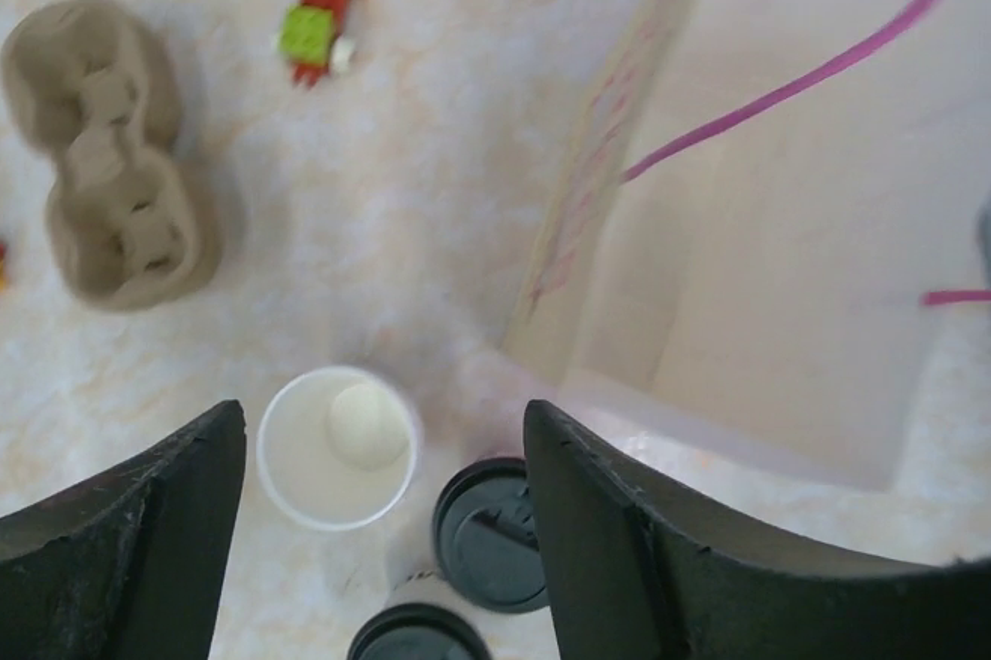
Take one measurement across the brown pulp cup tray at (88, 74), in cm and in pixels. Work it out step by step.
Real span ≈ 21.8 cm
Opposite edges: (65, 2), (153, 304)
Span in the image = sqrt((153 - 65)^2 + (304 - 2)^2) = 315 px
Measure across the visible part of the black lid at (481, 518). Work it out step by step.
Real span ≈ 8.3 cm
Opposite edges: (473, 464), (497, 610)
Span in the image = sqrt((497 - 473)^2 + (610 - 464)^2) = 148 px
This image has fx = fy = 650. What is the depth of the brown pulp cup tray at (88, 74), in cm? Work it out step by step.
Distance from the camera = focal length * real span / span in the image = 650 * 21.8 / 315 = 45.0 cm
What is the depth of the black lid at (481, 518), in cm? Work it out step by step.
Distance from the camera = focal length * real span / span in the image = 650 * 8.3 / 148 = 36.5 cm
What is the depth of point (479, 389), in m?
0.492
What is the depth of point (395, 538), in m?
0.497
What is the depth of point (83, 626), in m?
0.070
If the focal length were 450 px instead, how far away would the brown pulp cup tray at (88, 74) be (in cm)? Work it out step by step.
Distance from the camera = focal length * real span / span in the image = 450 * 21.8 / 315 = 31.1 cm
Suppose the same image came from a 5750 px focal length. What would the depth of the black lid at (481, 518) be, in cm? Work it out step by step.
Distance from the camera = focal length * real span / span in the image = 5750 * 8.3 / 148 = 322.5 cm
